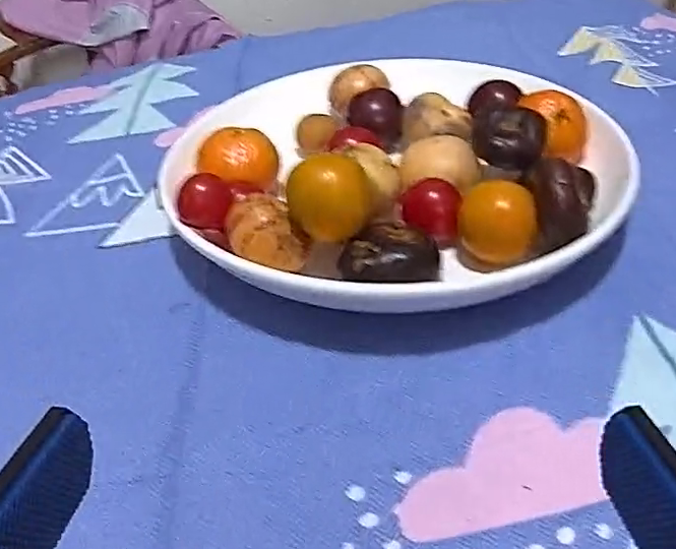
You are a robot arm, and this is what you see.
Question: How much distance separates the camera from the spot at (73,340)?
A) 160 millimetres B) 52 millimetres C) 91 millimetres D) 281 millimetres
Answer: D

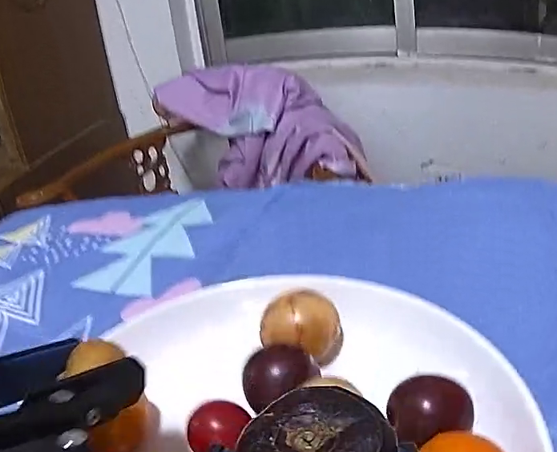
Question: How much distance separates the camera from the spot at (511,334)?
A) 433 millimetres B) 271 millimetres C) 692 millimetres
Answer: B

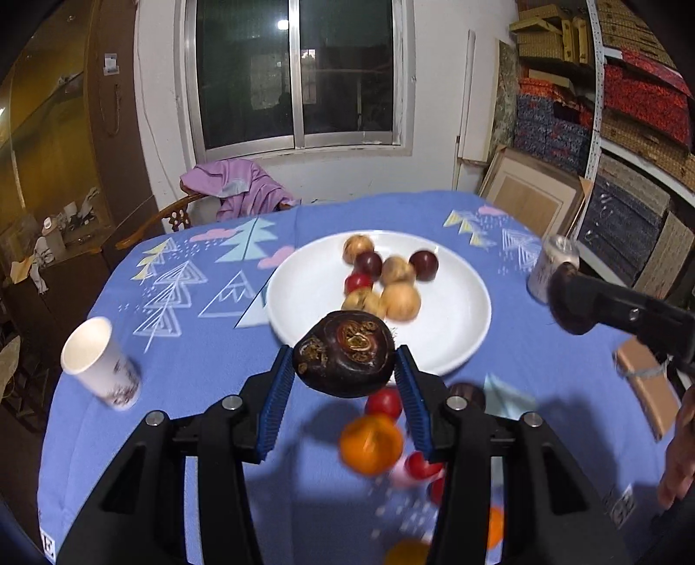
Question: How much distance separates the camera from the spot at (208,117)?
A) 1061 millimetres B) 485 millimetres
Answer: A

